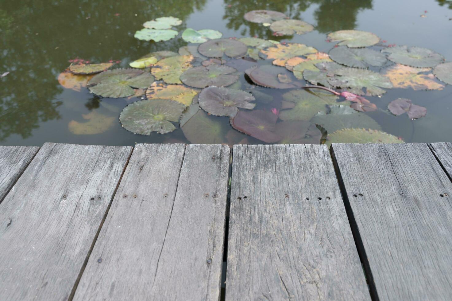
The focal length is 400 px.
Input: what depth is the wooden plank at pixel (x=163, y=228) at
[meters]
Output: 0.671
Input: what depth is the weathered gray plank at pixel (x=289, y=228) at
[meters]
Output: 0.666
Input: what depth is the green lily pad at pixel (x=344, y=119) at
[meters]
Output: 1.320
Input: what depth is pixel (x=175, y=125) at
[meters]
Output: 1.325
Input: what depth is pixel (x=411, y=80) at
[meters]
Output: 1.503
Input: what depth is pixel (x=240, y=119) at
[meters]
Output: 1.321
